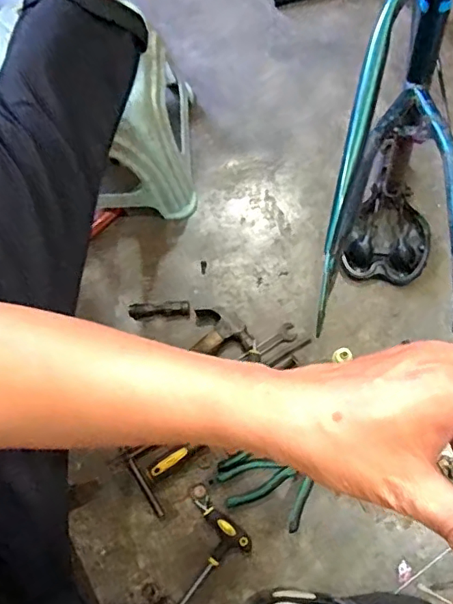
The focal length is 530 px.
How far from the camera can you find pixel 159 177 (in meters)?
0.849

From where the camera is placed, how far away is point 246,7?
107.0cm

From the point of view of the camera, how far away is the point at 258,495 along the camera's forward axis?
0.751 meters

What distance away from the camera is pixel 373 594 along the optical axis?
69.8 centimetres

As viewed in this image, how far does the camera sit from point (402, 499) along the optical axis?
222 millimetres

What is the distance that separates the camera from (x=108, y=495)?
0.782 meters

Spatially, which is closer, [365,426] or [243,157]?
[365,426]

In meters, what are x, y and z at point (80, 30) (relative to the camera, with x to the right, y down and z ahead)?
(-0.169, -0.321, 0.681)

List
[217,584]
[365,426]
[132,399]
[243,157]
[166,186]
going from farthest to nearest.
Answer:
1. [243,157]
2. [166,186]
3. [217,584]
4. [132,399]
5. [365,426]

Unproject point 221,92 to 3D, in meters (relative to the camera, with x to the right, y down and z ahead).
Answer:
(-0.004, -0.384, 1.015)

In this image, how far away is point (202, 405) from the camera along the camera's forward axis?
0.260 meters

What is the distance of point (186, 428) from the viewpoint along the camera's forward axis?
0.872 feet

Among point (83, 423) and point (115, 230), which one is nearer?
point (83, 423)

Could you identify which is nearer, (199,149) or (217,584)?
(217,584)

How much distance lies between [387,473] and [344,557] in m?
0.589

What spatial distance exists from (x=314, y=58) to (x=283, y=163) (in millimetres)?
229

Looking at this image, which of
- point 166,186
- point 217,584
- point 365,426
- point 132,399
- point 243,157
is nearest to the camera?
point 365,426

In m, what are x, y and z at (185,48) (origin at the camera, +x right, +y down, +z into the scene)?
(-0.070, -0.472, 1.046)

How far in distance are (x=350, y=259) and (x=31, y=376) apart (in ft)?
2.127

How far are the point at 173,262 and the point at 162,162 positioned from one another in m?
0.164

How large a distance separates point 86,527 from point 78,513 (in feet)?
0.074

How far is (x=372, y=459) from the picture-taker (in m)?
0.227

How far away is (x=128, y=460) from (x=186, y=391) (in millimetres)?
564
